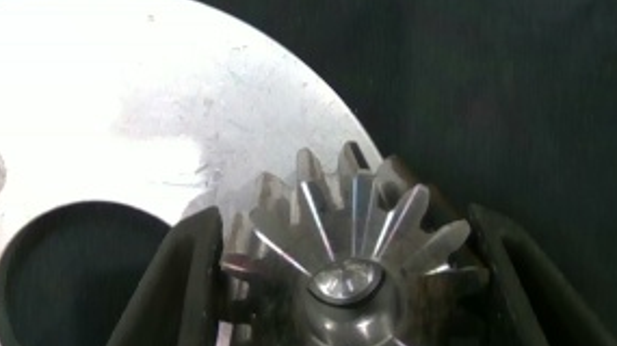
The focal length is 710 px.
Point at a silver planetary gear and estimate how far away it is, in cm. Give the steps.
Location: (349, 284)
Opposite edges: (230, 233), (439, 332)
Apparent size = √((439 - 230)² + (332 - 233)²) = 231 px
Physical size ≈ 3.6 cm
Distance = focal length · physical size / apparent size = 710 · 3.6 / 231 = 11.1 cm
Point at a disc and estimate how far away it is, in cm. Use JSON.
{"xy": [104, 96], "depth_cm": 14.3}
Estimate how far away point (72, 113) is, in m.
0.145
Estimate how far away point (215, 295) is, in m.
0.105
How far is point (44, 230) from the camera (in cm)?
15.6
